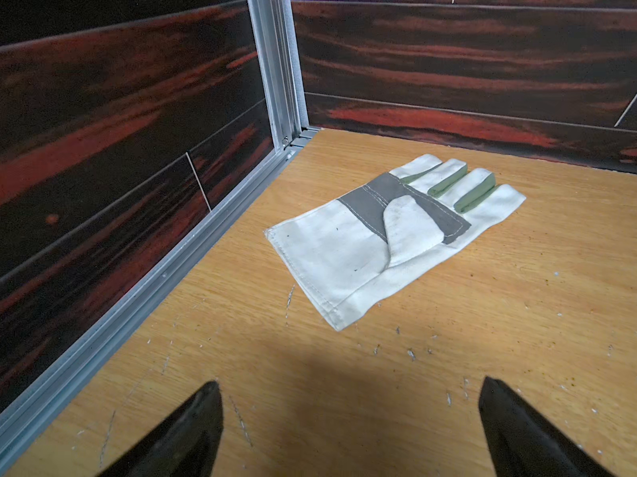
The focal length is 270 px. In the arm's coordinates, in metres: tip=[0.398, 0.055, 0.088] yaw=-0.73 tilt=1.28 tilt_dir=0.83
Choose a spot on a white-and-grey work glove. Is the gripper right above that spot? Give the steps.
White-and-grey work glove: at (370, 244)
Spot straight below the gripper: (344, 447)
Error right in the image ≈ 0.025 m
Error up in the image ≈ 0.147 m
Image right, in the arm's axes = (cos(yaw), sin(yaw)) = (cos(-0.73), sin(-0.73)) = (0.745, -0.667)
Image up, in the arm's axes = (-sin(yaw), cos(yaw)) = (0.667, 0.745)
Move = error right × image right + error up × image up = 0.025 × (0.745, -0.667) + 0.147 × (0.667, 0.745) = (0.117, 0.093) m
Target = tip + move = (0.398, 0.055) + (0.117, 0.093) = (0.515, 0.148) m
Distance to move = √(0.117² + 0.093²) = 0.149 m
Lined up (within 0.02 m)? 0.149 ≥ 0.02, so no
